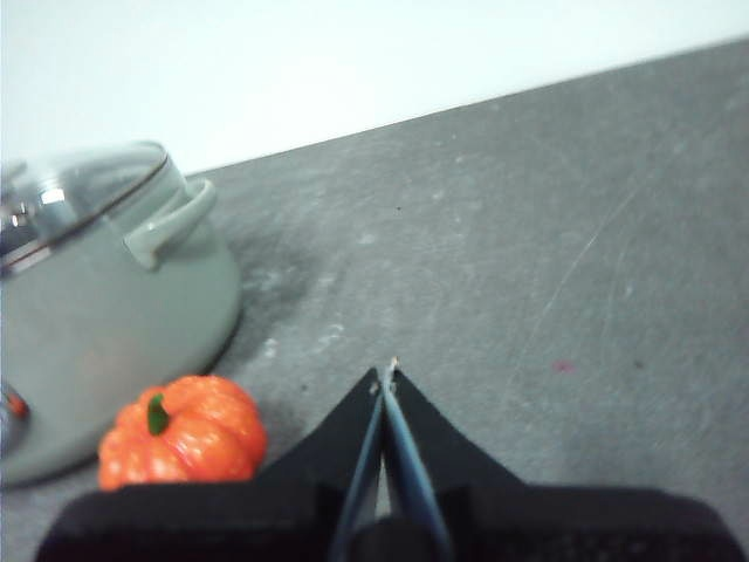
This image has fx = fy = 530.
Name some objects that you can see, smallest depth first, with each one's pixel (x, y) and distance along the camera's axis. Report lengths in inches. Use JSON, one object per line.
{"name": "orange toy pumpkin", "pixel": [190, 427], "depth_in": 10.3}
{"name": "green pot with lid", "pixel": [118, 282], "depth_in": 12.1}

